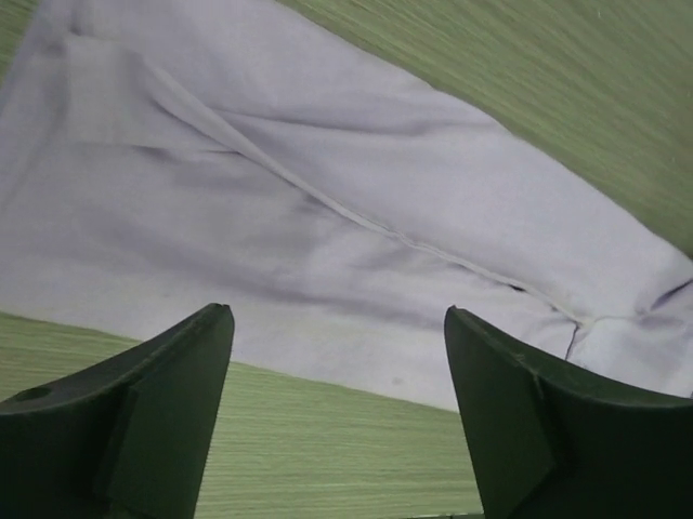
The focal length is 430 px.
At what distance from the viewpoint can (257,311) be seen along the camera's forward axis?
25.4cm

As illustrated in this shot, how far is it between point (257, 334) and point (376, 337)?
0.276ft

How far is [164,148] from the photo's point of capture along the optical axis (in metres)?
0.219

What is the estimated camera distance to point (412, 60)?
276 millimetres

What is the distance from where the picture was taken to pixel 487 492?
0.343 feet

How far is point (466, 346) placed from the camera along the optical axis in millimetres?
121

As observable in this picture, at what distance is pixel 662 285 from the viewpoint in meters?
0.428

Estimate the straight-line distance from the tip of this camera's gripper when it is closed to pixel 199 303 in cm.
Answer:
12.0

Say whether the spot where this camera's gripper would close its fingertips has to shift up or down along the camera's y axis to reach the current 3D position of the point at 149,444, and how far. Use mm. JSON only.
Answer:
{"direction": "down", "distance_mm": 18}

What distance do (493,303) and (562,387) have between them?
10.69 inches

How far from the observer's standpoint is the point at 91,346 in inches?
8.59

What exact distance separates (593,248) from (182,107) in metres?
0.353

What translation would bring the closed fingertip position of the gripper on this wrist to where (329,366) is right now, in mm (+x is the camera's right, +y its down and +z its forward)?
(-8, 51, 133)

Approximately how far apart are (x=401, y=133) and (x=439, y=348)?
0.517 feet

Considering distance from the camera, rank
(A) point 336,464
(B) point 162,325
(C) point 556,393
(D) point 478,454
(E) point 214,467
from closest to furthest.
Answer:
(C) point 556,393, (D) point 478,454, (B) point 162,325, (E) point 214,467, (A) point 336,464

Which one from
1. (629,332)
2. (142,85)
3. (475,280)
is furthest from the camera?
(629,332)

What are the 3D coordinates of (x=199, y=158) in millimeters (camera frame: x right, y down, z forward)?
(-79, -56, 227)

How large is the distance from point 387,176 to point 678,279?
1.178ft

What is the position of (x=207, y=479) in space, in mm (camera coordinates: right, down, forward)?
(-86, 133, 258)

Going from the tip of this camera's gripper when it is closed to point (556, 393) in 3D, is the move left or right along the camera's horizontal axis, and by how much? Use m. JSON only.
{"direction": "right", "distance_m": 0.039}

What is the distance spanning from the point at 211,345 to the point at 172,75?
160 millimetres

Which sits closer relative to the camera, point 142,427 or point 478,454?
point 142,427

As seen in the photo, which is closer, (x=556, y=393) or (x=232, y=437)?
(x=556, y=393)

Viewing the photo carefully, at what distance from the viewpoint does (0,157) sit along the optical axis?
0.190 m

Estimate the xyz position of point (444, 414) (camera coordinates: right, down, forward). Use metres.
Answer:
(0.077, 0.122, 0.338)

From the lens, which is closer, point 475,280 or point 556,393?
point 556,393

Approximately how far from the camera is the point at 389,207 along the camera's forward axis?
0.281m
